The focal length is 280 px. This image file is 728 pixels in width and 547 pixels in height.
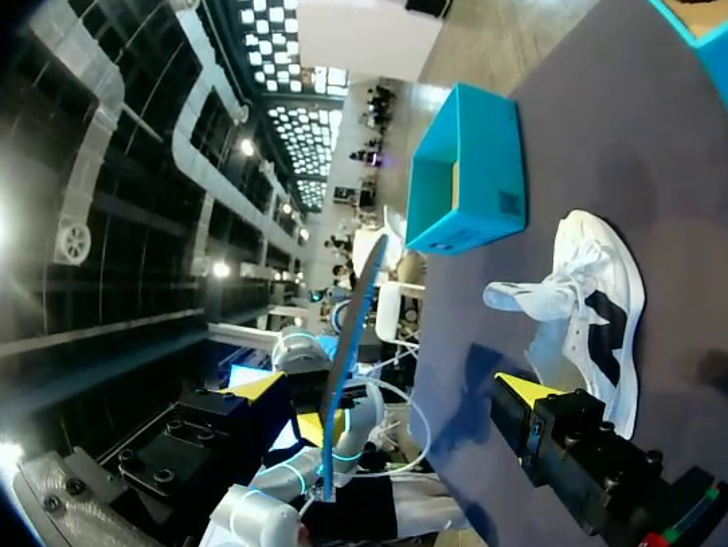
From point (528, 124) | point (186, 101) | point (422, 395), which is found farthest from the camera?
point (186, 101)

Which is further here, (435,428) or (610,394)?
(435,428)

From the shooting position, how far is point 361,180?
284.64 inches

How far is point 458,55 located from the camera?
2861 mm

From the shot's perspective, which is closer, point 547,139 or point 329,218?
point 547,139

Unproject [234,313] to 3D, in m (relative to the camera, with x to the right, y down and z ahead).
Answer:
(-3.758, 1.140, 7.503)

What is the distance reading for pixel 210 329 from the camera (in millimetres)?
6576

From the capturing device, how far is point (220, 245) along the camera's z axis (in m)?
6.907

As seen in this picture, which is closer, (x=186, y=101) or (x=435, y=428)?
(x=435, y=428)

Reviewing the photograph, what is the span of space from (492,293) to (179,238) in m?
6.613

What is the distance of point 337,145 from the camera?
22.869 ft

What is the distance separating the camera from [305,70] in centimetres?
547.1

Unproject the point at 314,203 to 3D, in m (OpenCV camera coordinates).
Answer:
(-1.474, -2.059, 8.128)

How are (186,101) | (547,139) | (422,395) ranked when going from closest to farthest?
(547,139) < (422,395) < (186,101)

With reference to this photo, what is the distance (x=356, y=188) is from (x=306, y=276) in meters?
2.708

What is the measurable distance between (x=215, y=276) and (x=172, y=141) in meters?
3.725

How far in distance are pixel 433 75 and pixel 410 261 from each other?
388.8 cm

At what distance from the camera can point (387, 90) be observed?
599.3 centimetres

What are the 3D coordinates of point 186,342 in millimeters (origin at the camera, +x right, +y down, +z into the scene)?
(-4347, 1619, 5726)

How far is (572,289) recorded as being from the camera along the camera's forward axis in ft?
0.726

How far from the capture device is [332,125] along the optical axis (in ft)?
22.837

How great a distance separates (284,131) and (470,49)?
6059 mm

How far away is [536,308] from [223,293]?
8.149 metres
